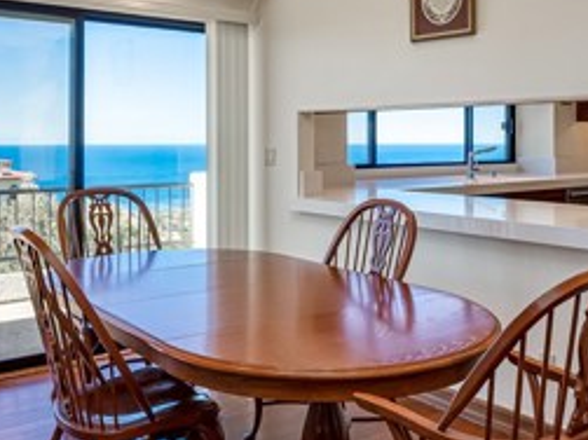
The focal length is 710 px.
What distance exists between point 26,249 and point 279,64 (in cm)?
251

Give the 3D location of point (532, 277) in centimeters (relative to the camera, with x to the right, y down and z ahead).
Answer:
(99, 23, 289)

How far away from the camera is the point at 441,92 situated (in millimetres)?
3263

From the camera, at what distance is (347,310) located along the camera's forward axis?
7.05 feet

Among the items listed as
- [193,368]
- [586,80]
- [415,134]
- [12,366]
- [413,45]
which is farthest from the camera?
[415,134]

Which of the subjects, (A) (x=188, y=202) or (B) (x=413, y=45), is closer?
(B) (x=413, y=45)

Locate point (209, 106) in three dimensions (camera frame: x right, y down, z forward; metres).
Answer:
(-0.52, -0.72, 4.45)

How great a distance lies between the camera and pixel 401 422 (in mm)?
1482

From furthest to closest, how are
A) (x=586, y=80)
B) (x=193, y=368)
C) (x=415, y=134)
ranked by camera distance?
(x=415, y=134) → (x=586, y=80) → (x=193, y=368)

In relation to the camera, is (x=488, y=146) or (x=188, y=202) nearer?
(x=188, y=202)

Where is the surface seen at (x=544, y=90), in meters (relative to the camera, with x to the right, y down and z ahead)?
(1.02, -0.53, 2.79)

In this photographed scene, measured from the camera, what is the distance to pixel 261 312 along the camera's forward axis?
214cm

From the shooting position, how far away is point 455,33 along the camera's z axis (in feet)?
10.3

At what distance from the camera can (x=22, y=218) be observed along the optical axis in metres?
4.11

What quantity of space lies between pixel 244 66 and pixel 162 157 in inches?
30.7

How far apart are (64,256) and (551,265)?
2146mm

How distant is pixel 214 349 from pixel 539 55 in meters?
1.85

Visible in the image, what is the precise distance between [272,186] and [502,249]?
1801mm

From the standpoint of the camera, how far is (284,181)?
435 cm

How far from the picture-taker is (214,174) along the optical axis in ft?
14.7

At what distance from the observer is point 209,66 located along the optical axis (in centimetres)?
442

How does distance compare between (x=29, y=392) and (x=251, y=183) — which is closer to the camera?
(x=29, y=392)

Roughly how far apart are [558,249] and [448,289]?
639mm
